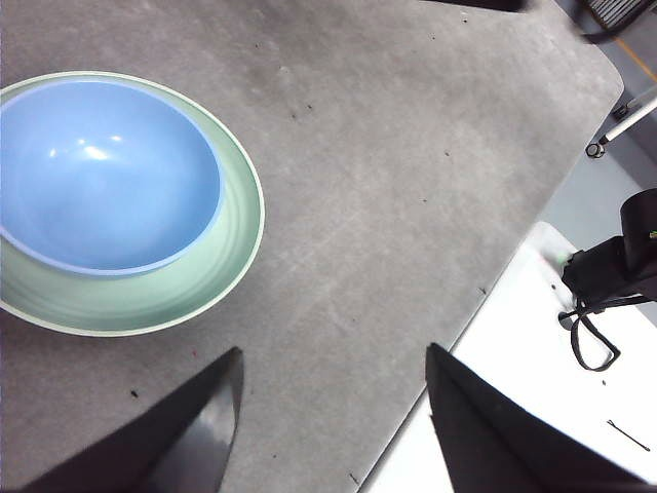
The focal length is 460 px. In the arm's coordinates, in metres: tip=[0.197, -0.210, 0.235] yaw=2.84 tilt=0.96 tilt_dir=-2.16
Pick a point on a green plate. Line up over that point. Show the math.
Green plate: at (58, 300)
Spot straight below the gripper: (210, 461)
Error right in the image ≈ -0.102 m
Error up in the image ≈ 0.076 m
Image right, in the arm's axes = (cos(yaw), sin(yaw)) = (cos(2.84), sin(2.84)) = (-0.955, 0.297)
Image up, in the arm's axes = (-sin(yaw), cos(yaw)) = (-0.297, -0.955)
Move = error right × image right + error up × image up = -0.102 × (-0.955, 0.297) + 0.076 × (-0.297, -0.955) = (0.075, -0.103) m
Goal = tip + move = (0.197, -0.210) + (0.075, -0.103) = (0.272, -0.313) m
Distance to move = √(0.075² + (-0.103)²) = 0.127 m
Lined up to begin with (within 0.02 m)? 0.127 ≥ 0.02, so no
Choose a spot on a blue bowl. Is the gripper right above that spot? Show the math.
Blue bowl: at (113, 182)
Spot straight below the gripper: (210, 461)
Error right in the image ≈ -0.094 m
Error up in the image ≈ 0.168 m
Image right, in the arm's axes = (cos(yaw), sin(yaw)) = (cos(2.84), sin(2.84)) = (-0.955, 0.297)
Image up, in the arm's axes = (-sin(yaw), cos(yaw)) = (-0.297, -0.955)
Move = error right × image right + error up × image up = -0.094 × (-0.955, 0.297) + 0.168 × (-0.297, -0.955) = (0.040, -0.188) m
Goal = tip + move = (0.197, -0.210) + (0.040, -0.188) = (0.237, -0.398) m
Distance to move = √(0.040² + (-0.188)²) = 0.192 m
Lined up (within 0.02 m)? 0.192 ≥ 0.02, so no
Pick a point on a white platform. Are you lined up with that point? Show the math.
White platform: at (514, 343)
Spot straight below the gripper: (210, 461)
Error right in the image ≈ 0.272 m
Error up in the image ≈ 0.114 m
Image right, in the arm's axes = (cos(yaw), sin(yaw)) = (cos(2.84), sin(2.84)) = (-0.955, 0.297)
Image up, in the arm's axes = (-sin(yaw), cos(yaw)) = (-0.297, -0.955)
Move = error right × image right + error up × image up = 0.272 × (-0.955, 0.297) + 0.114 × (-0.297, -0.955) = (-0.294, -0.028) m
Goal = tip + move = (0.197, -0.210) + (-0.294, -0.028) = (-0.097, -0.238) m
Distance to move = √((-0.294)² + (-0.028)²) = 0.295 m
Lined up (within 0.02 m)? 0.295 ≥ 0.02, so no
